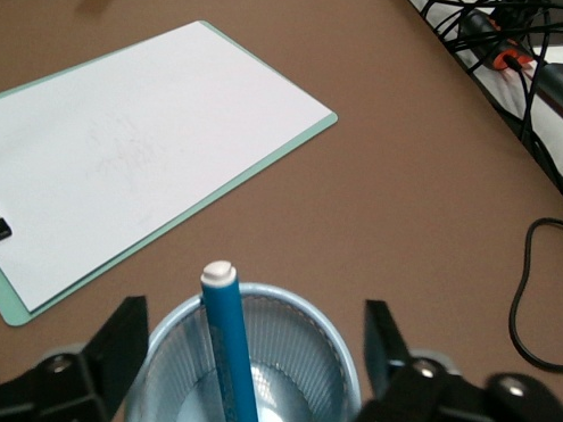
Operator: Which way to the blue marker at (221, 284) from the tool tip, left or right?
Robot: left
